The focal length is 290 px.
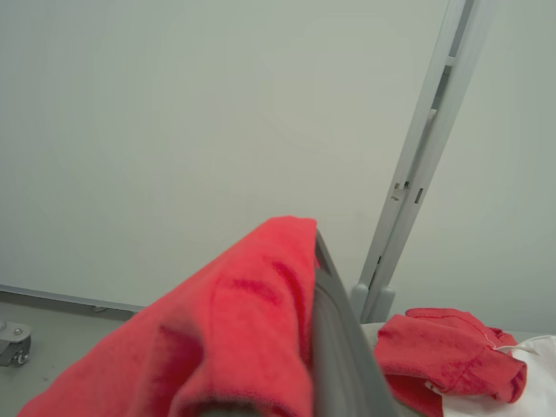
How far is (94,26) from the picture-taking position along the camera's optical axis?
0.49m

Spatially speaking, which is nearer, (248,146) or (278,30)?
(278,30)

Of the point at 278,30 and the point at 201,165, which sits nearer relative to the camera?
the point at 278,30

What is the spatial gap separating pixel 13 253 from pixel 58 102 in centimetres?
39.7

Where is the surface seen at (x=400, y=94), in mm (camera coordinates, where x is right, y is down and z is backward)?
(238, -222, -536)

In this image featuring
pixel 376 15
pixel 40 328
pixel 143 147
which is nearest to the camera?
pixel 376 15

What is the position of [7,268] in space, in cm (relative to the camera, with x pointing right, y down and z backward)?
(-66.5, 14.7, -69.3)

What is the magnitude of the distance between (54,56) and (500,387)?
79.3 cm

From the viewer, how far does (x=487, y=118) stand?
54.6 centimetres

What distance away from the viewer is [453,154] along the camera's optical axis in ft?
1.90

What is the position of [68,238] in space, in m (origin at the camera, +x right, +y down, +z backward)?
(-0.483, 0.070, -0.659)

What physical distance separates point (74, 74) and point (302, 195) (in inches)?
19.44

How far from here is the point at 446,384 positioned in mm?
249

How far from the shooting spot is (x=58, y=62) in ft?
1.69

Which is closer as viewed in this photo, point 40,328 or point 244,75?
point 244,75

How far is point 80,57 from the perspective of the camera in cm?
51.3

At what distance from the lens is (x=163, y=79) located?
1.735 ft

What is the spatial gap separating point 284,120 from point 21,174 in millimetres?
569

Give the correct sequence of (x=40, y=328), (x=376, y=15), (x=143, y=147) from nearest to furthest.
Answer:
(x=376, y=15), (x=143, y=147), (x=40, y=328)

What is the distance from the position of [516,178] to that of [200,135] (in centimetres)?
68.6

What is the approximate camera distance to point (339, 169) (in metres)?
0.60

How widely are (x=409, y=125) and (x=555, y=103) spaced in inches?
11.69

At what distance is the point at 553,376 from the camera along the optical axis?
0.866ft
